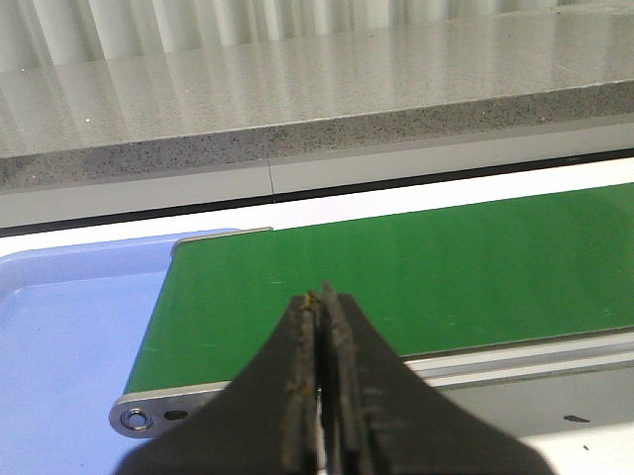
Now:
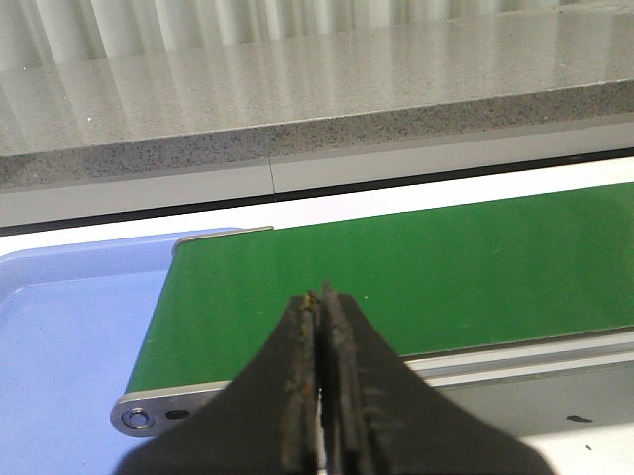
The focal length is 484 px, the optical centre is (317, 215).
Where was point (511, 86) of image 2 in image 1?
[509, 87]
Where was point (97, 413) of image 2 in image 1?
[96, 414]
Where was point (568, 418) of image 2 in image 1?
[565, 418]
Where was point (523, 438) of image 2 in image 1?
[522, 438]
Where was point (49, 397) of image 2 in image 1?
[47, 398]
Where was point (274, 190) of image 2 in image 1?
[273, 191]
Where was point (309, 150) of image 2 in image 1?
[308, 151]
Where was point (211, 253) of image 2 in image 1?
[210, 254]
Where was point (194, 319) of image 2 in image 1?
[193, 320]
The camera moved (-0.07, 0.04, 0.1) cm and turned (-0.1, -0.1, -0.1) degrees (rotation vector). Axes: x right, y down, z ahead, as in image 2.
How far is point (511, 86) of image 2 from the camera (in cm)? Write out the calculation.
Match in image 1: (509, 87)
Lens distortion: small
Corrected for the turn = (509, 87) rotated by (0.1, 0.1, 0.1) degrees = (510, 86)
Disparity in x = 510 - 511 = -1 px, too small to triangulate
Depth by eye ≈ 55.4 cm
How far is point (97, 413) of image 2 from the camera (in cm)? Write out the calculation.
Match in image 1: (96, 414)
Lens distortion: small
Corrected for the turn = (96, 414) rotated by (0.1, 0.1, 0.1) degrees = (97, 412)
Disparity in y = 412 - 413 = -1 px, too small to triangulate
Depth by eye ≈ 32.4 cm
